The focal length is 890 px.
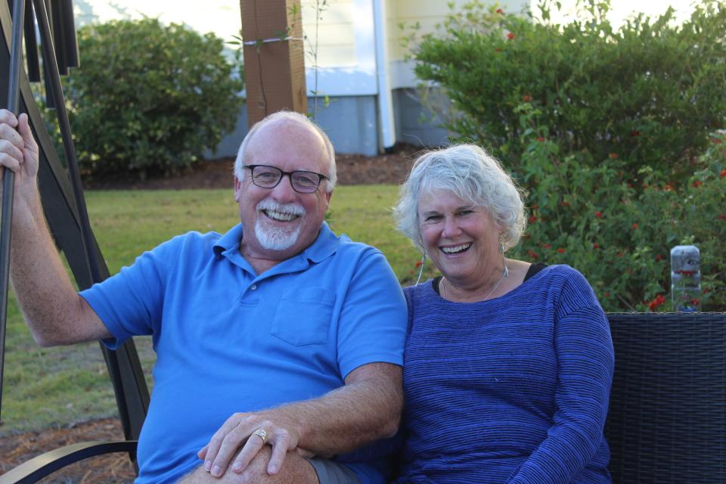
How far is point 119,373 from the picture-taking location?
3172mm

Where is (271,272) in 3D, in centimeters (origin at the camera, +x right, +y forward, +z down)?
(-30, 292, 10)

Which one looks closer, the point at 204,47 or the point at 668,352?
the point at 668,352

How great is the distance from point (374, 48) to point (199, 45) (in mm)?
2253

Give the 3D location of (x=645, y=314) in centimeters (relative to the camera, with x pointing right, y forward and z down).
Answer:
(86, 272, 22)

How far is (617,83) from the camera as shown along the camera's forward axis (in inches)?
197

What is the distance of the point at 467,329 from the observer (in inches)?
106

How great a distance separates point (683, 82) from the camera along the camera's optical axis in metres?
4.97

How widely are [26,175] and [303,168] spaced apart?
88 cm

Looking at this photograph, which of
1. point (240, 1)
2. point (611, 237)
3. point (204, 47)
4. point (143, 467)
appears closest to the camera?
point (143, 467)

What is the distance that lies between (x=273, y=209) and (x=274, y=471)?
3.37ft

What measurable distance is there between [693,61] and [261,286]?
315 cm

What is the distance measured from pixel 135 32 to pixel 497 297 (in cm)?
911

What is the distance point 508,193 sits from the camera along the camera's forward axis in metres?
2.76

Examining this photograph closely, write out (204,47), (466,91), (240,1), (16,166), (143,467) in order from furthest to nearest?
(204,47) → (466,91) → (240,1) → (143,467) → (16,166)

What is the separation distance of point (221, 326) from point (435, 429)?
0.75 m

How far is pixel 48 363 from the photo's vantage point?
5453 mm

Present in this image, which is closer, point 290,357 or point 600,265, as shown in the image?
point 290,357

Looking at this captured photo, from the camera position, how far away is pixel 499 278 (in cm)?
277

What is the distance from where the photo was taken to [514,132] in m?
5.33

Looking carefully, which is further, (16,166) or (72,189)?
(72,189)

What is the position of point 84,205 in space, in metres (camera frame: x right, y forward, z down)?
(-0.93, 3.00, -0.12)

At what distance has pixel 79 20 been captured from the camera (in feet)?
40.6
